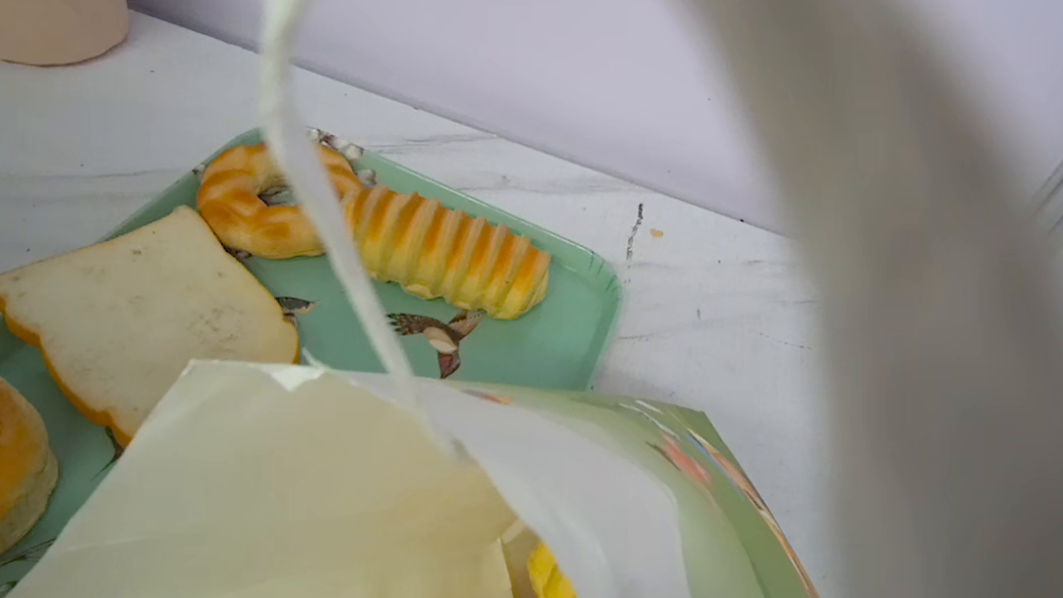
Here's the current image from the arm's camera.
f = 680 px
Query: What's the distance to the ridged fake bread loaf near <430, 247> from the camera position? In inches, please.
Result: 17.5 in.
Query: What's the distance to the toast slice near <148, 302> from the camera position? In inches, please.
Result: 15.2 in.
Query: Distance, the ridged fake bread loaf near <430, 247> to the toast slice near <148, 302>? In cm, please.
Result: 15.9 cm.
